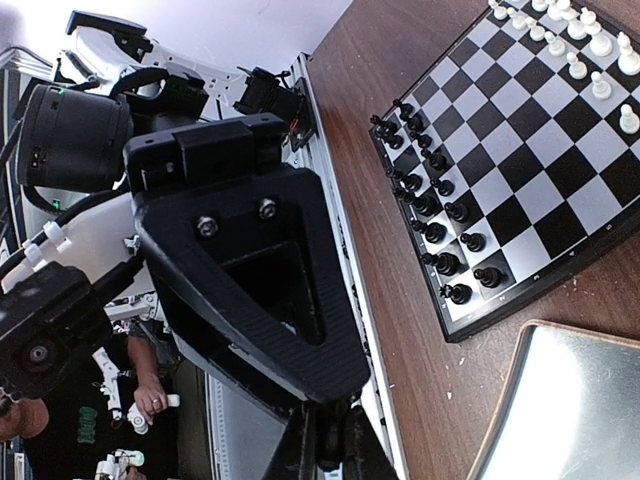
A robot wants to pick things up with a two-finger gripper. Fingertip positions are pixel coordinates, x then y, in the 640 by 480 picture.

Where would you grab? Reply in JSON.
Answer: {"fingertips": [[456, 237], [493, 247]]}

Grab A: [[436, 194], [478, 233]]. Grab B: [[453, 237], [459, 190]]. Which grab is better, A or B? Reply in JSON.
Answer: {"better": "B", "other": "blocked"}

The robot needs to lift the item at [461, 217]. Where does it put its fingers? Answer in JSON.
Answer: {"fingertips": [[453, 233], [460, 193]]}

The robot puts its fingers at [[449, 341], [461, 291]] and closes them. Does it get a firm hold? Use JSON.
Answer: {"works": false, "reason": "misses"}

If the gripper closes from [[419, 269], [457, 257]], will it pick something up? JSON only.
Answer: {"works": false, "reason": "slips"}

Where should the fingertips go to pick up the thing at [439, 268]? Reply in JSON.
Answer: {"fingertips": [[435, 287], [439, 240]]}

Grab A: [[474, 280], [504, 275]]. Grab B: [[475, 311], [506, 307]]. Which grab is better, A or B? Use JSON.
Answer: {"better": "A", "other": "misses"}

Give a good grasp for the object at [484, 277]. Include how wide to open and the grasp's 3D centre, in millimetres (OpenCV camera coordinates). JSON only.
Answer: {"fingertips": [[471, 280], [507, 273]], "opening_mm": 31, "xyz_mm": [125, 31, 238]}

